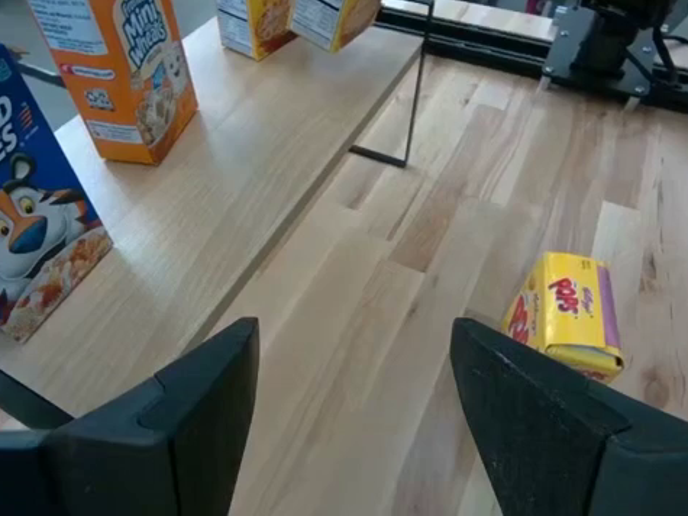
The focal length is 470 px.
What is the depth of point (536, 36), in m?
0.69
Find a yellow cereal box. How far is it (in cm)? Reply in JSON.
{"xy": [558, 319], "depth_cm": 26.0}
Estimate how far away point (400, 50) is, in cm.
40.3
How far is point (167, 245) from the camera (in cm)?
27.1
